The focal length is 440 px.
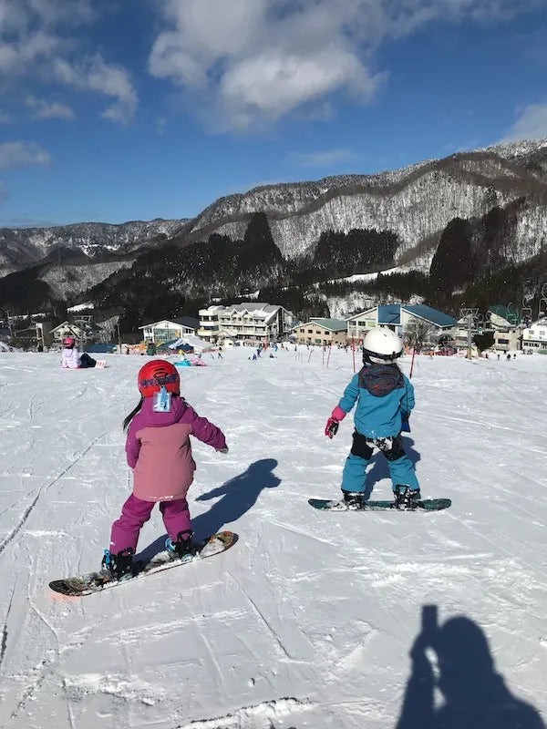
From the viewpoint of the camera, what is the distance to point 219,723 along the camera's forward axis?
1903mm

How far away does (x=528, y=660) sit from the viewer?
219cm

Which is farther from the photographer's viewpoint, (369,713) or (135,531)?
(135,531)

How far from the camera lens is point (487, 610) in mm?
2596

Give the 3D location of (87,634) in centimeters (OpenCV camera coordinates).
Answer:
(-105, 153, 250)

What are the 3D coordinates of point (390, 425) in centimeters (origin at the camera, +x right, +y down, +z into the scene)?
(107, 55, 402)

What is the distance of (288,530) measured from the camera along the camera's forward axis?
3.77 meters

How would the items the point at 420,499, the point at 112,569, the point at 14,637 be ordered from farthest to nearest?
the point at 420,499
the point at 112,569
the point at 14,637

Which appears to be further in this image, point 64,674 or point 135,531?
point 135,531

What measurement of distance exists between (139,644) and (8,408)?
8.38 meters

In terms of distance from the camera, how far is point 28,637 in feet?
8.07

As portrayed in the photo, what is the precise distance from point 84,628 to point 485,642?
223 cm

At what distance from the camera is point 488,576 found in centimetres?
295

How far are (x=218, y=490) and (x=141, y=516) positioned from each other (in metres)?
1.79

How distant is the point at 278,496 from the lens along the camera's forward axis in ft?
15.1

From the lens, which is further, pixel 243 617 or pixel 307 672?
pixel 243 617

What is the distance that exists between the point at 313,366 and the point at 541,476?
13312 millimetres

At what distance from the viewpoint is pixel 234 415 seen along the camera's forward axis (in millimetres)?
8797

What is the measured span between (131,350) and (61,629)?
42307 millimetres

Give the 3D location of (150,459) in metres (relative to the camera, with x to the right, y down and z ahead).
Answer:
(-0.84, 0.66, 3.04)

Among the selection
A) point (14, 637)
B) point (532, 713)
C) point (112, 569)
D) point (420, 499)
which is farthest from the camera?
point (420, 499)

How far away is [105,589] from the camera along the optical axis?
2.94 m

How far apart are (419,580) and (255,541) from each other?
50.8 inches
